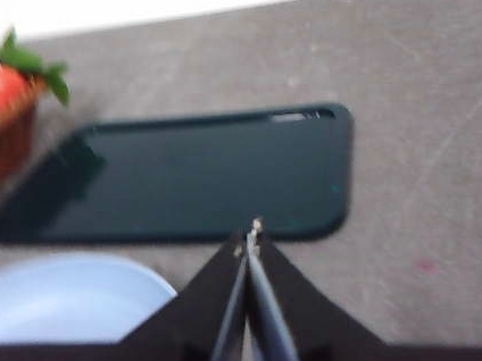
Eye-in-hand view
What's the approach distance from the fingertips to the black tray located at (194, 175)? I need it in cm. Number only.
Answer:
25.6
Is the tool tip left of the black tray located at (194, 175)?
Answer:
Nope
